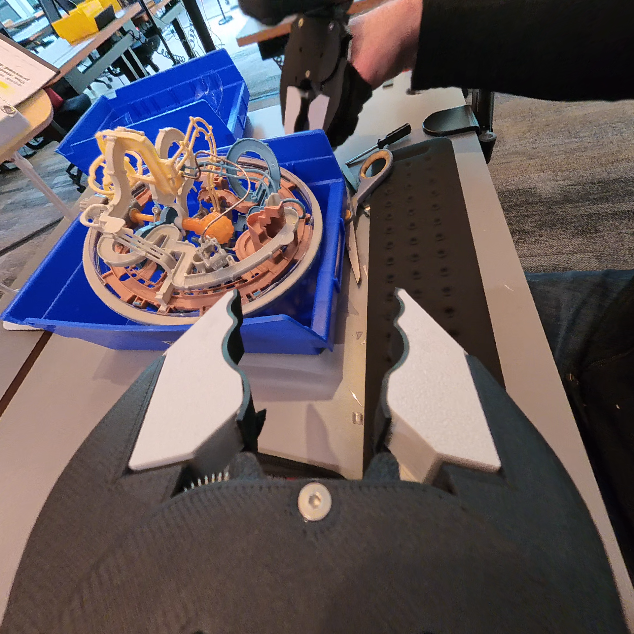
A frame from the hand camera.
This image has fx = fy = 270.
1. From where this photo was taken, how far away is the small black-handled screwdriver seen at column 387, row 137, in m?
0.383
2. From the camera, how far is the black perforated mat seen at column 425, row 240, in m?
0.266
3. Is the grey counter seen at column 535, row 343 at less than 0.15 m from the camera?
No.
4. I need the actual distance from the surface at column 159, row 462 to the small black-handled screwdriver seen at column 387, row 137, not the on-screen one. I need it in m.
0.456
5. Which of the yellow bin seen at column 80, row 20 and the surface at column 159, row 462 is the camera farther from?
yellow bin seen at column 80, row 20
